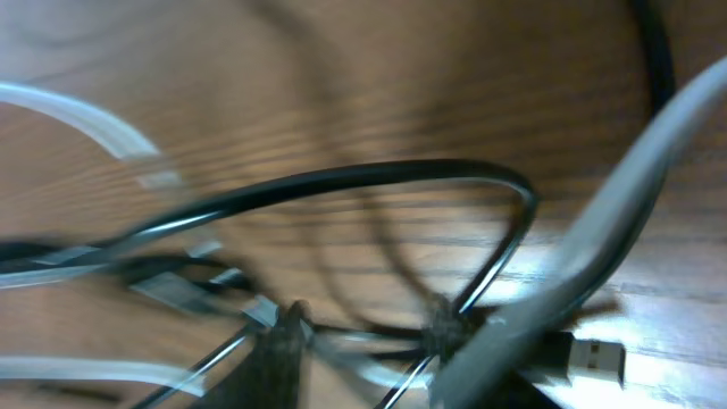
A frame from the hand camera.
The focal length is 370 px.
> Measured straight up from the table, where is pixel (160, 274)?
It's 0 mm up.
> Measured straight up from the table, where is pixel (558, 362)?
It's 17 mm up.
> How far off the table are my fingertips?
The tips are 49 mm up.
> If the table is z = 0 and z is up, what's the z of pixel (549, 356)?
Its height is 16 mm.
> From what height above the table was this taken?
It's 121 mm up.
